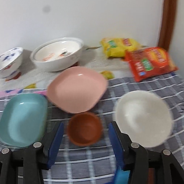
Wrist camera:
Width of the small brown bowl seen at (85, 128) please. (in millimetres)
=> 71mm
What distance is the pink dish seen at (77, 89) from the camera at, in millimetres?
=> 309mm
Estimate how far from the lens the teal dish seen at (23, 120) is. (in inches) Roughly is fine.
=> 10in
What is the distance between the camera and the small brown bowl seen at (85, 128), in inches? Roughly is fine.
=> 9in
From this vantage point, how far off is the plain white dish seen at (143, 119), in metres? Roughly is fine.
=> 0.22m
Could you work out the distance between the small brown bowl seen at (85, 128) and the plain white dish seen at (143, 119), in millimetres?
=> 128mm
